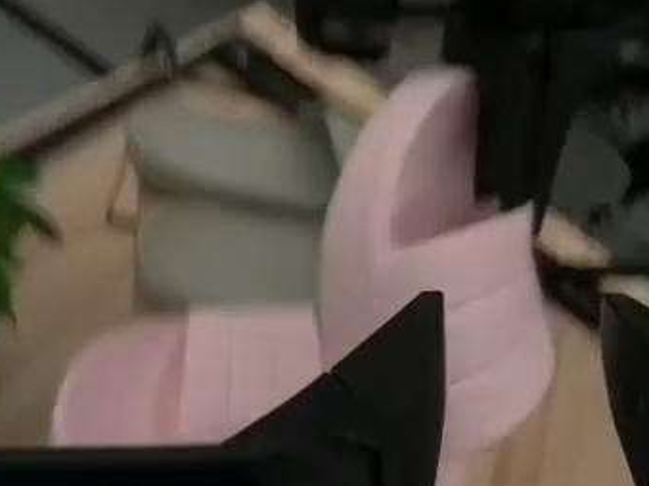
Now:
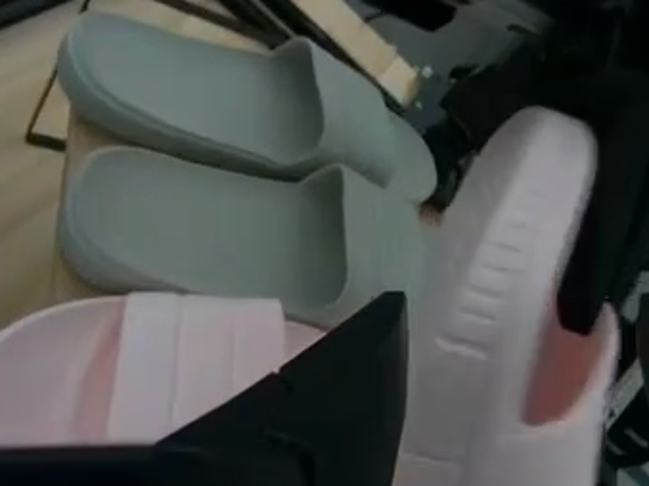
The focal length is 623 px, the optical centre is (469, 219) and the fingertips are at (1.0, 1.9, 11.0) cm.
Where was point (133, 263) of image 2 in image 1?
[194, 290]
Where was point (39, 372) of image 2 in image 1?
[128, 379]
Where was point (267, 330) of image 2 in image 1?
[302, 335]
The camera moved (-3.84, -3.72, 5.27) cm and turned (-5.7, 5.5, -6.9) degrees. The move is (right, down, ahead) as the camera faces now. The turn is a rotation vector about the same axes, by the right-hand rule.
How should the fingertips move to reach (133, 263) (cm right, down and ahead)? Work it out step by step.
In image 1: (194, 290)
Lens distortion: small
Without the rotation = (194, 290) rotated by (5.7, -5.5, 6.9) degrees = (117, 191)
Parallax in y = 191 − 263 = -72 px
Pixels from centre = 191 − 219 = -28 px
Depth = (focal length × move down − pixels from centre × move ahead) / parallax = (623 × (-3.72) − (-28) × 5.27) / (-72) = (-2317.56 − (-147.56)) / (-72) = -2170 / (-72) = 30.1 cm
Right of the camera ≈ -16.4 cm
Down from the camera ≈ 2.1 cm
Offset = (right, down, depth) − fingertips = (-16.4, 2.1, 30.1) − (1.0, 1.9, 11.0) = (-17.4, 0.2, 19.1) cm
Between the fingers? no
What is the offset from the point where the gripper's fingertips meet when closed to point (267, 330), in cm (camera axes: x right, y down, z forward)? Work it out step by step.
In image 1: (302, 335)
Lens distortion: small
Without the rotation = (302, 335) rotated by (5.7, -5.5, 6.9) degrees = (229, 250)
Parallax in y = 250 − 330 = -80 px
Pixels from centre = 250 − 219 = 31 px
Depth = (focal length × move down − pixels from centre × move ahead) / parallax = (623 × (-3.72) − 31 × 5.27) / (-80) = (-2317.56 − 163.37) / (-80) = -2480.93 / (-80) = 31.0 cm
Right of the camera = (x − centre x) × depth / focal length = (267 − 469) × 31.0 / 623 = -10.1 cm
Down from the camera = (y − centre y) × depth / focal length = (330 − 219) × 31.0 / 623 = 5.5 cm
Offset = (right, down, depth) − fingertips = (-10.1, 5.5, 31.0) − (1.0, 1.9, 11.0) = (-11.1, 3.6, 20.0) cm
Between the fingers? no
